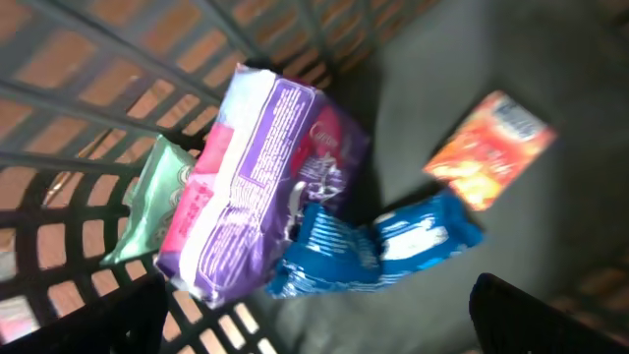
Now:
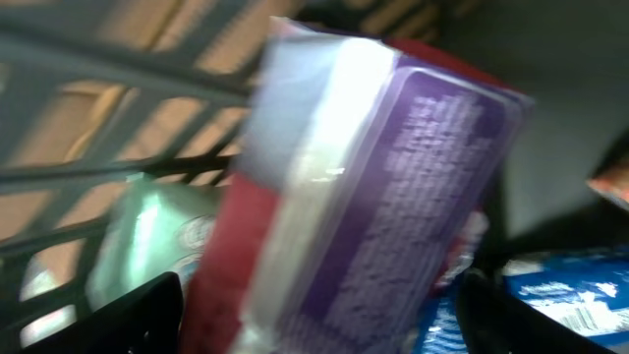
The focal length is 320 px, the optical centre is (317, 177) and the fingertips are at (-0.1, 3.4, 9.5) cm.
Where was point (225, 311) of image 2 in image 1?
[204, 190]
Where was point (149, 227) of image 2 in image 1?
[165, 164]
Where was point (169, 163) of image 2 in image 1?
[178, 136]
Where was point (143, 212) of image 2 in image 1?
[164, 154]
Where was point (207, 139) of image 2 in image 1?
[199, 125]
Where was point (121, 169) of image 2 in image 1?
[155, 130]
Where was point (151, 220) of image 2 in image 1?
[167, 160]
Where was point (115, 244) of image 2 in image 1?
[145, 173]
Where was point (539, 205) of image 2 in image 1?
[398, 185]
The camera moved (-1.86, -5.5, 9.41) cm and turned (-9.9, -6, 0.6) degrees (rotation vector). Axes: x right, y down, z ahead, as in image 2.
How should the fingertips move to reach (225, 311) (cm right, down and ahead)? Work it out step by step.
Match in image 1: (204, 190)
Lens distortion: small
Corrected for the turn = (204, 190) rotated by (9.9, 6, -0.6) degrees = (240, 136)
Disparity in y = 136 - 311 = -175 px
Pixels from centre = 136 - 177 = -41 px
Depth = (focal length * move down - pixels from centre * move ahead) / disparity = (320 * (-5.5) - (-41) * 9.41) / (-175) = (-1760 - (-385.81)) / (-175) = -1374.19 / (-175) = 7.9 cm
Right of the camera = (x - centre x) * depth / focal length = (225 - 317) * 7.9 / 320 = -2.3 cm
Down from the camera = (y - centre y) * depth / focal length = (311 - 177) * 7.9 / 320 = 3.3 cm
Offset = (right, down, depth) - fingertips = (-2.3, 3.3, 7.9) - (-0.1, 3.4, 9.5) = (-2.2, -0.1, -1.6) cm
Between the fingers? maybe
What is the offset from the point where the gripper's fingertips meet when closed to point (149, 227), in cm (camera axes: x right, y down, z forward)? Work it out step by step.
Match in image 1: (165, 164)
Lens distortion: small
Corrected for the turn = (165, 164) rotated by (9.9, 6, -0.6) degrees = (201, 111)
Disparity in y = 111 - 227 = -116 px
Pixels from centre = 111 - 177 = -66 px
Depth = (focal length * move down - pixels from centre * move ahead) / disparity = (320 * (-5.5) - (-66) * 9.41) / (-116) = (-1760 - (-621.06)) / (-116) = -1138.94 / (-116) = 9.8 cm
Right of the camera = (x - centre x) * depth / focal length = (149 - 317) * 9.8 / 320 = -5.1 cm
Down from the camera = (y - centre y) * depth / focal length = (227 - 177) * 9.8 / 320 = 1.5 cm
Offset = (right, down, depth) - fingertips = (-5.1, 1.5, 9.8) - (-0.1, 3.4, 9.5) = (-5.0, -1.9, 0.3) cm
Between the fingers? no
